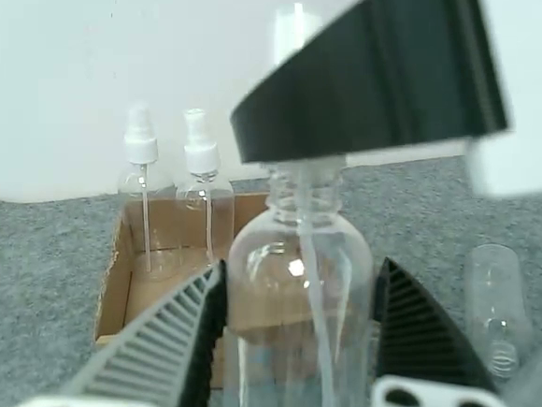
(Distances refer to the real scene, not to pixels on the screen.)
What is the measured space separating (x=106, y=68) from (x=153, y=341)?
40.9 cm

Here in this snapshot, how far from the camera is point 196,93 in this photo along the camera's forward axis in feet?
1.585

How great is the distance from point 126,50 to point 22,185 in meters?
0.186

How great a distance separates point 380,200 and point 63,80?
0.362 m

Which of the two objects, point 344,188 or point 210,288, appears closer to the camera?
point 210,288

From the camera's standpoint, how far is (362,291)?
4.70 inches

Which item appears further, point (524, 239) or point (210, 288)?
point (524, 239)

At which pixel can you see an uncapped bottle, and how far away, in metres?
(493,297), 0.365 metres

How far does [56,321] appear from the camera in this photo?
1.036 ft

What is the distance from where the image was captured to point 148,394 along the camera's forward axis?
8.0 cm

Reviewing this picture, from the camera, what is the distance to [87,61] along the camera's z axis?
0.428 m

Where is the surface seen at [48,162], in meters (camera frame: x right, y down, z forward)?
(-0.244, -0.045, 0.467)

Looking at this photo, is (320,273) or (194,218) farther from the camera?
(194,218)

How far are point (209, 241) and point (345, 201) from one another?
186mm

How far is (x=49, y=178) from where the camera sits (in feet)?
1.554

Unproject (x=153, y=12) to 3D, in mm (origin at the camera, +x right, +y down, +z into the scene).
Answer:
(-118, -191, 425)

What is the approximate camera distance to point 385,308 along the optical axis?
0.351 feet

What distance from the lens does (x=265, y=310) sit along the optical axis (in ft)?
0.388

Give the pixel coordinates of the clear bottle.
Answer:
(288,347)
